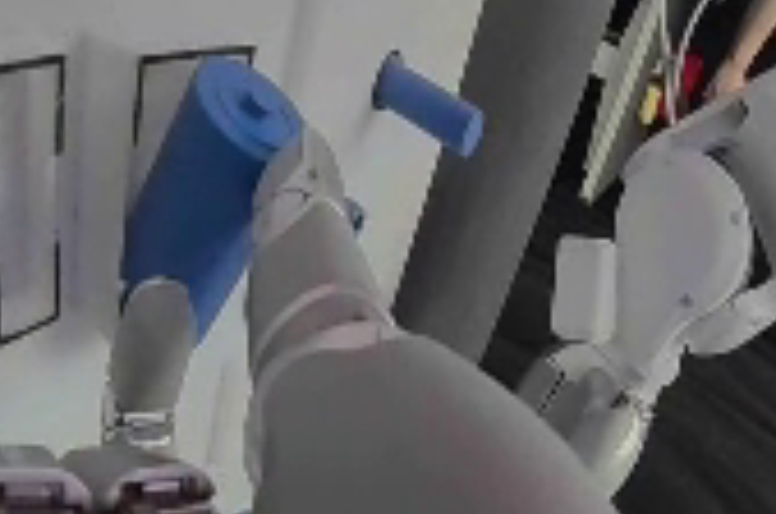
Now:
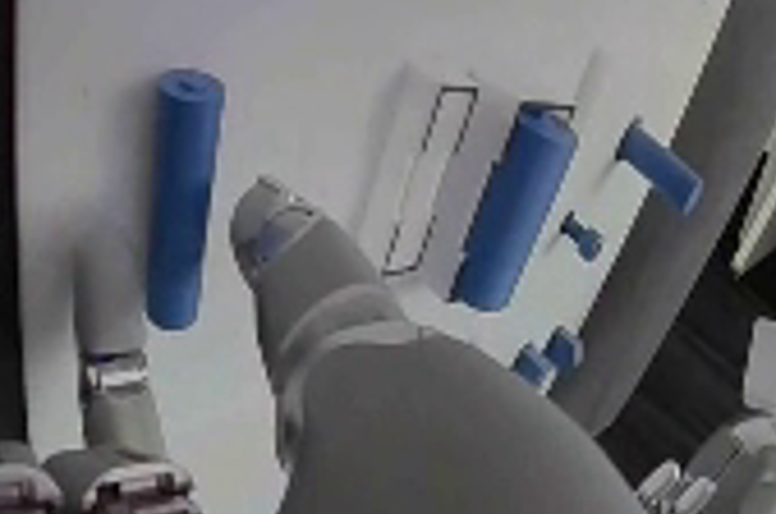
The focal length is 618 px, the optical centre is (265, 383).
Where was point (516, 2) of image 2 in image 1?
out of view
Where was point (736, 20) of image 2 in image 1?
out of view
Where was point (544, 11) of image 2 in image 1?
out of view
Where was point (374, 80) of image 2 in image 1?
out of view
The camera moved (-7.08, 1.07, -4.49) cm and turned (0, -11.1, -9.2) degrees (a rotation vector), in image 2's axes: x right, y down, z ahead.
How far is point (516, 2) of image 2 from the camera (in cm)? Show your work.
In image 1: out of view, so can't triangulate
Depth ≈ 17.9 cm
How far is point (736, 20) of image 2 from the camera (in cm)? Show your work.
In image 1: out of view, so can't triangulate
Depth ≈ 31.6 cm
